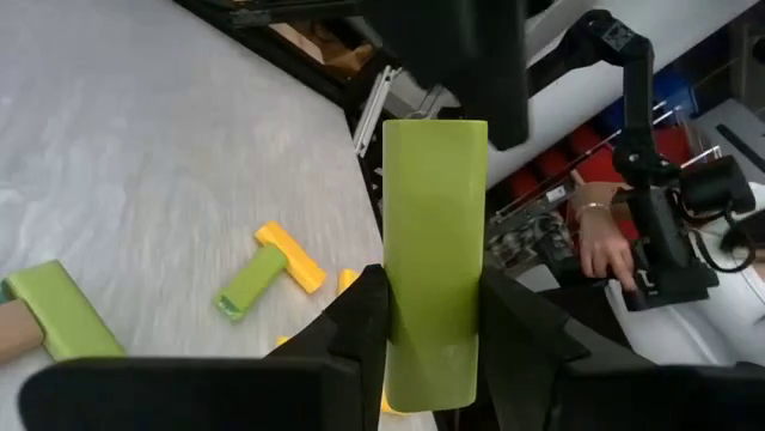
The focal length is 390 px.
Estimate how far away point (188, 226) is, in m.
0.310
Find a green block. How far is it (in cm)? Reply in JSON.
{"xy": [434, 150], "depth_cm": 9.2}
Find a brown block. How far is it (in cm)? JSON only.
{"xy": [22, 335], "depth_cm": 18.8}
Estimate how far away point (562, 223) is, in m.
2.193
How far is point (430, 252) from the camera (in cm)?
9.6
